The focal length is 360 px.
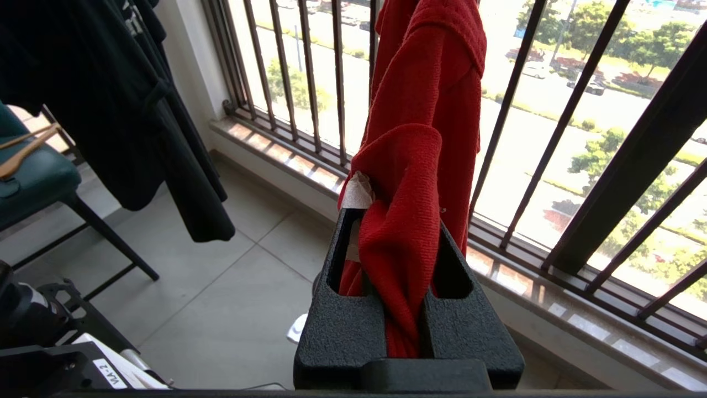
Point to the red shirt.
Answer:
[426,126]

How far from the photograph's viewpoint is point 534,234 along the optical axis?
1060 millimetres

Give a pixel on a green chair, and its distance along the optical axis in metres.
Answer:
(32,176), 0.954 metres

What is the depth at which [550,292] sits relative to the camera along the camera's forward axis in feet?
3.379

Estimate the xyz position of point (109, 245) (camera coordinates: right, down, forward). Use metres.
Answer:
(-1.078, 0.192, 1.549)

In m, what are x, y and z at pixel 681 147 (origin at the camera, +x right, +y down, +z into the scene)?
(0.634, -0.105, 0.685)

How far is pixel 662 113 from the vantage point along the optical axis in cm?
66.4

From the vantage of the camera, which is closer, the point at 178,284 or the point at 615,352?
the point at 615,352

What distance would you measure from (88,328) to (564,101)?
1.011 m

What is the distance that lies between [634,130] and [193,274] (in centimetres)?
147.1

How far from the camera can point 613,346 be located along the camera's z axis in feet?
3.023

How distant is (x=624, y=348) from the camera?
91.8 centimetres

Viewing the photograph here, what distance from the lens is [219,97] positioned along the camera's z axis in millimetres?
1614

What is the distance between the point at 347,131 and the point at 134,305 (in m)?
1.044

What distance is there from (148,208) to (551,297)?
1705 millimetres

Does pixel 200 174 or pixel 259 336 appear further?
pixel 259 336

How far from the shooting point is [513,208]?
103.9cm

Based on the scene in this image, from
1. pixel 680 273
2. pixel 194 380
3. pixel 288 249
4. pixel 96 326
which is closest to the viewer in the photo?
pixel 96 326

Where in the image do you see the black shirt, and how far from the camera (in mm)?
(111,83), 573 mm

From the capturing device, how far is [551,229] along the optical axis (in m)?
1.020

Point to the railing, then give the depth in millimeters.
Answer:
(552, 110), 808 millimeters
